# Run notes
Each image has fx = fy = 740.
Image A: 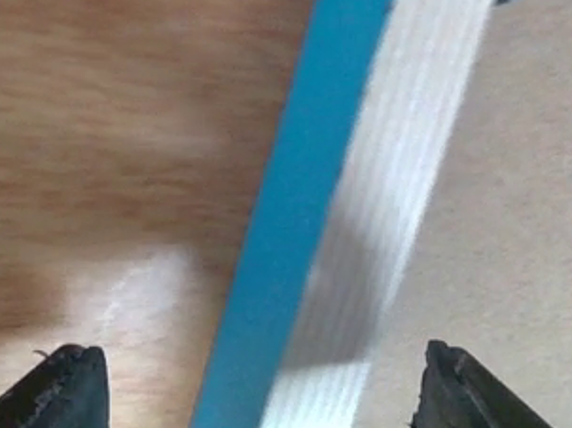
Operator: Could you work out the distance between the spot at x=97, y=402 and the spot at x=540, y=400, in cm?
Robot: 9.9 centimeters
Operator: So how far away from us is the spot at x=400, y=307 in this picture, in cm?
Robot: 13.4 centimeters
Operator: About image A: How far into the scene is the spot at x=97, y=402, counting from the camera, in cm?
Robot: 9.9 centimeters
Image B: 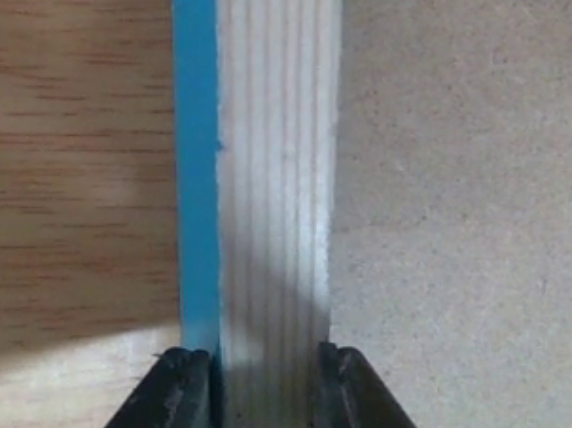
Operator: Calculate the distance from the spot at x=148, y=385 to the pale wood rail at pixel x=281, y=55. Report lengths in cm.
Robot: 3.8 centimeters
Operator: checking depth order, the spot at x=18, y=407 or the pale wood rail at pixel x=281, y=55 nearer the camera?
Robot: The pale wood rail at pixel x=281, y=55
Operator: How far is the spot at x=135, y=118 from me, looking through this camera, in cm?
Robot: 9.5 centimeters
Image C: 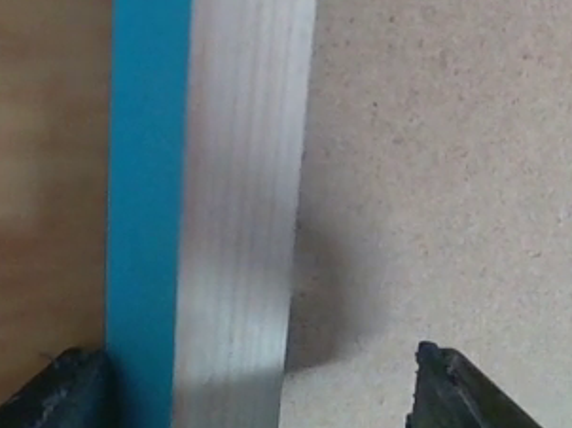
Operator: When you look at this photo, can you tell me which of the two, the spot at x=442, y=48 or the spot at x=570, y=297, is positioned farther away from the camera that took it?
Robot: The spot at x=570, y=297
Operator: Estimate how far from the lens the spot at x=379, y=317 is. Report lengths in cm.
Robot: 12.3 centimeters
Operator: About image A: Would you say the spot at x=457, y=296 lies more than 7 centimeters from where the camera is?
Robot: Yep
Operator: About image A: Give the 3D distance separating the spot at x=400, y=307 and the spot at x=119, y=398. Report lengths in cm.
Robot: 5.0 centimeters
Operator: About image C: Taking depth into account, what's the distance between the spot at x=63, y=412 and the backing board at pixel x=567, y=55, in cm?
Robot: 9.9 centimeters
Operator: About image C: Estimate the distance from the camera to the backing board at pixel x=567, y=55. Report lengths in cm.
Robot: 12.7 centimeters
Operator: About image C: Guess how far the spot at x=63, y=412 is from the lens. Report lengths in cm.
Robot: 7.9 centimeters
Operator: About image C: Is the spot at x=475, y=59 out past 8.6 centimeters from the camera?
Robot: Yep
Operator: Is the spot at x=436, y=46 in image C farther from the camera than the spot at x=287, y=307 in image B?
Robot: Yep
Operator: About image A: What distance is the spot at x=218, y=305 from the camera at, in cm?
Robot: 11.9 centimeters
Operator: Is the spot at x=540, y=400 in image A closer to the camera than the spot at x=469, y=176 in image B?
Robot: Nope
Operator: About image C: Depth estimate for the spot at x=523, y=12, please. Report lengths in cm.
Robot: 11.8 centimeters
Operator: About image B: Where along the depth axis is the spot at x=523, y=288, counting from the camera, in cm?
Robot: 12.0 centimeters
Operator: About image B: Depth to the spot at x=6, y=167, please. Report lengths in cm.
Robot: 9.2 centimeters
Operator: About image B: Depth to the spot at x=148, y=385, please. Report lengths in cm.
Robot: 8.2 centimeters
